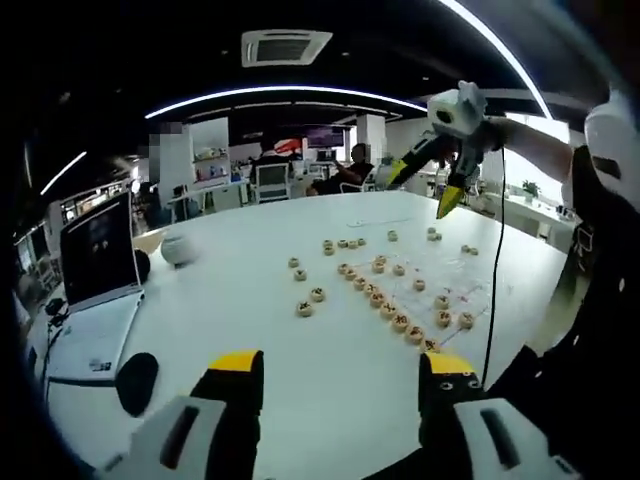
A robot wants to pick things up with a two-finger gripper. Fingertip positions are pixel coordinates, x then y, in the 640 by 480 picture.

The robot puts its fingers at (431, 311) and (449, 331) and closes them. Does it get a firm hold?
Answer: Yes

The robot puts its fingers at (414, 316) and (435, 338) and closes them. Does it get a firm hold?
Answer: No

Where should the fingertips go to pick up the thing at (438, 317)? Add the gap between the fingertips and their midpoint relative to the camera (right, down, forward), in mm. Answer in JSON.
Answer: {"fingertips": [[429, 315], [456, 325]], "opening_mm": 47, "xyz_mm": [163, 94, 280]}

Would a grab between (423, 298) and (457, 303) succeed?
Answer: Yes

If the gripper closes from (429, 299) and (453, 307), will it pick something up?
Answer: Yes

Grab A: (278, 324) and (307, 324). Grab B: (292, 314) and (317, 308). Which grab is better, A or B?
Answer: B

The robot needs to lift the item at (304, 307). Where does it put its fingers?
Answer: [[291, 312], [319, 308]]

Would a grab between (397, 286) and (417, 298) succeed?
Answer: No

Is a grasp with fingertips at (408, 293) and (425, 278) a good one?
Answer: Yes

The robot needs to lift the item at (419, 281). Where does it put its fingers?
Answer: [[407, 283], [429, 288]]

